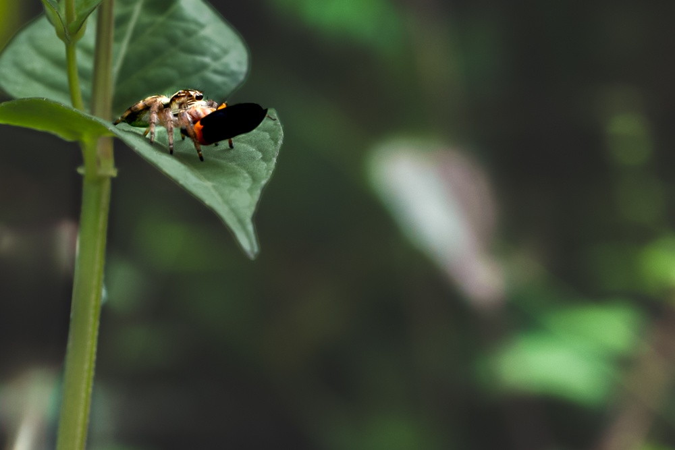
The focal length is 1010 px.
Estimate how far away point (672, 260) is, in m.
0.20
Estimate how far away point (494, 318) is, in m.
0.22
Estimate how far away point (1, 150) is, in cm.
21.6
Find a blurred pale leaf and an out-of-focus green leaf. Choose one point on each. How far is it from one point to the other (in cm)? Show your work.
Blurred pale leaf: pixel (441, 211), depth: about 21.2 cm
Out-of-focus green leaf: pixel (571, 352), depth: about 19.8 cm
Gap in the image plane: about 3.7 cm
Depth gap = 21.2 - 19.8 = 1.4 cm
Total distance = sqrt(gap in the image plane^2 + depth gap^2) = sqrt(3.7^2 + 1.4^2) = 4.0 cm
